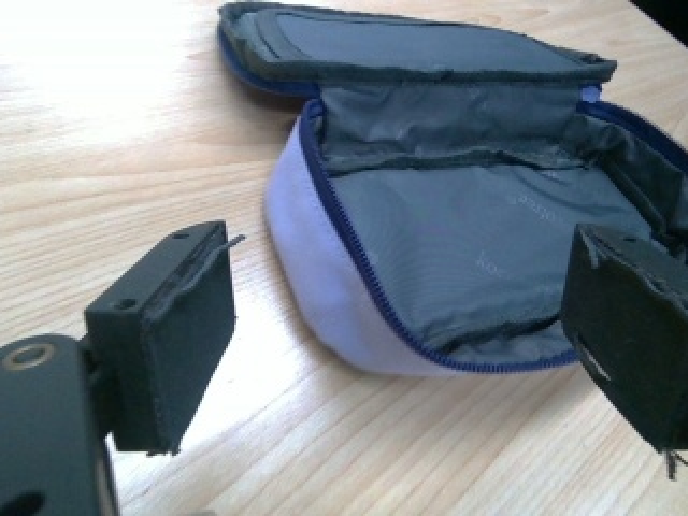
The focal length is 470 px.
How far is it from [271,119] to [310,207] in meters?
0.088

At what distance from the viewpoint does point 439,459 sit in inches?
6.46

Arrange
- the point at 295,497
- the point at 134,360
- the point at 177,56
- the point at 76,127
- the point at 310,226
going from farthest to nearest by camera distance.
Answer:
the point at 177,56 → the point at 76,127 → the point at 310,226 → the point at 295,497 → the point at 134,360

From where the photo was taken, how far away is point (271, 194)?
191 millimetres

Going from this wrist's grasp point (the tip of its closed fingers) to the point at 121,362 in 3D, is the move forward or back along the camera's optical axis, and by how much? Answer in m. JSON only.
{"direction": "back", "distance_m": 0.035}

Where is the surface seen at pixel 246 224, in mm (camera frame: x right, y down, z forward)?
(-40, -14, 197)

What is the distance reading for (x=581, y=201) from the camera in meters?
0.251

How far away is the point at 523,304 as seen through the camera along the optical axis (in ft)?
0.651

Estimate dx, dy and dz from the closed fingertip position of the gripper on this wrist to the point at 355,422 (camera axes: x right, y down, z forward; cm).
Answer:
(-0.6, 6.2, 5.6)

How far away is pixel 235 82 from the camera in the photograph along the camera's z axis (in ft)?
0.791

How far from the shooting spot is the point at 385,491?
15.4cm

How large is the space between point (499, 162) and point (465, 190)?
0.036 metres

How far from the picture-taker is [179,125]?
0.216 metres

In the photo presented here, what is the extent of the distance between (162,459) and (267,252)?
0.272 ft

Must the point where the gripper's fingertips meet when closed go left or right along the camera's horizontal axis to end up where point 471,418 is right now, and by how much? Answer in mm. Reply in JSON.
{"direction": "right", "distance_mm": 38}

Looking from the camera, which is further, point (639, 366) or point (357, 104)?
point (357, 104)

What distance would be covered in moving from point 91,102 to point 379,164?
0.427 ft

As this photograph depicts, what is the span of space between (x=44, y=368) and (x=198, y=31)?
23.6 cm

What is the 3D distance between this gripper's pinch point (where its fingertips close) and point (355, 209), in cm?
9.7

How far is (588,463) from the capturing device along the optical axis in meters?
0.177

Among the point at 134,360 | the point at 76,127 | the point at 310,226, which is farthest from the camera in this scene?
the point at 76,127

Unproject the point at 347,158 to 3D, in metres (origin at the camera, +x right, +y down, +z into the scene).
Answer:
(0.002, -0.047, 0.219)

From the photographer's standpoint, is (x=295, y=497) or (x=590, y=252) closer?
(x=590, y=252)

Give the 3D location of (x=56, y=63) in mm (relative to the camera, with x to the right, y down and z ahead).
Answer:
(-129, -88, 217)

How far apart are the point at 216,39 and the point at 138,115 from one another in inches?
2.85

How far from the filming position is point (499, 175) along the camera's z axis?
24.5cm

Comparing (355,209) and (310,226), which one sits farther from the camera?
(355,209)
